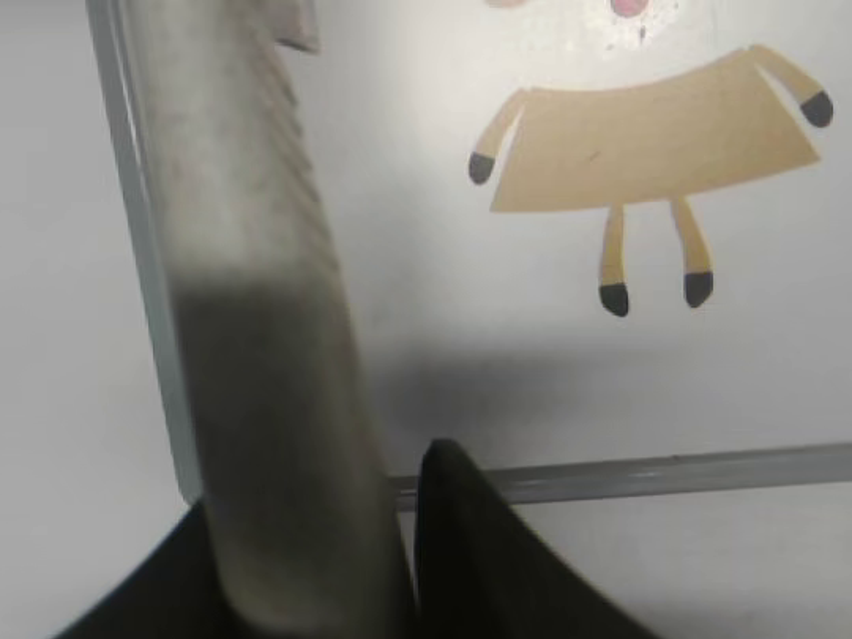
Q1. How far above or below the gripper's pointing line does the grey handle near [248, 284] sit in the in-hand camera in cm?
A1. up by 4.8

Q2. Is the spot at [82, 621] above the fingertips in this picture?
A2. no

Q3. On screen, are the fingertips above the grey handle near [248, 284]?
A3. no

